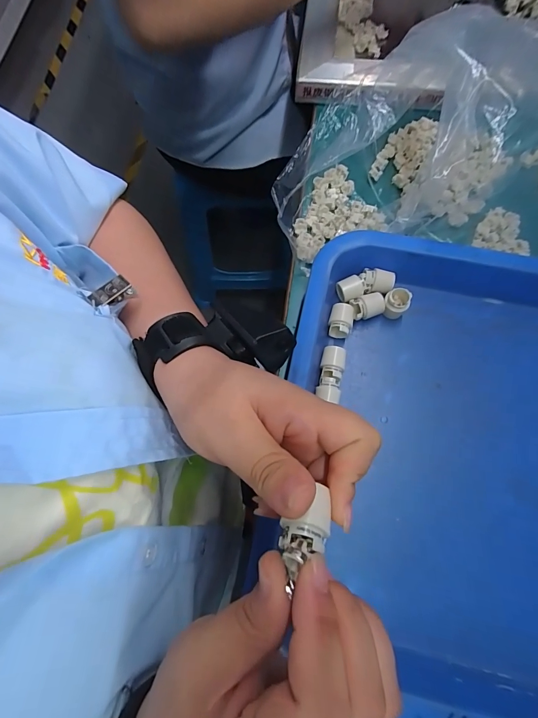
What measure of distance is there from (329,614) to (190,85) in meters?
0.645

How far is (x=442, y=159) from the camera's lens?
27.5cm

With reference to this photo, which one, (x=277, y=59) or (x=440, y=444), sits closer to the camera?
(x=440, y=444)

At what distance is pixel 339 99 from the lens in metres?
0.361

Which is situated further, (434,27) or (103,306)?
(434,27)

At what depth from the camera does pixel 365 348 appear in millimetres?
316

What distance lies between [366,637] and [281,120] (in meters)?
0.688

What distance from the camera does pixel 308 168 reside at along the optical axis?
0.344 metres

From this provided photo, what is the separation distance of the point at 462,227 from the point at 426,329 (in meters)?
0.117

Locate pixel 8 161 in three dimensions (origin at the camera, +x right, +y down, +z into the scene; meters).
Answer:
(-0.148, -0.113, 0.197)

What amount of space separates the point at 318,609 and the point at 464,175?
408 millimetres

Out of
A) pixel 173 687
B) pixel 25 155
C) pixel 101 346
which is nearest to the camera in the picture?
pixel 173 687

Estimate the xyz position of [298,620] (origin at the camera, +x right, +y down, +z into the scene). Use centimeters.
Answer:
(1.0, 9.0, 12.0)

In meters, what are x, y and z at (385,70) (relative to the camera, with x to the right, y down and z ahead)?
(0.116, -0.285, 0.343)

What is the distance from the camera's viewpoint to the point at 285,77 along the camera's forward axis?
1.878 feet

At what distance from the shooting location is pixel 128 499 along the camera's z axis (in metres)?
0.177

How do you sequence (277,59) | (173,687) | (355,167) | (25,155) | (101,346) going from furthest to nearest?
(277,59), (355,167), (25,155), (101,346), (173,687)

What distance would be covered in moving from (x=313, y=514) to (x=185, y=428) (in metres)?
0.072

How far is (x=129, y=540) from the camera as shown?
0.175 m

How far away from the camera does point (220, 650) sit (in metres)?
0.134

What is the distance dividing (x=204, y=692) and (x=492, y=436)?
280 mm

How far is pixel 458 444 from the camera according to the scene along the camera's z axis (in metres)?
0.295

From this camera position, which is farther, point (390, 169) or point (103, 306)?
point (390, 169)
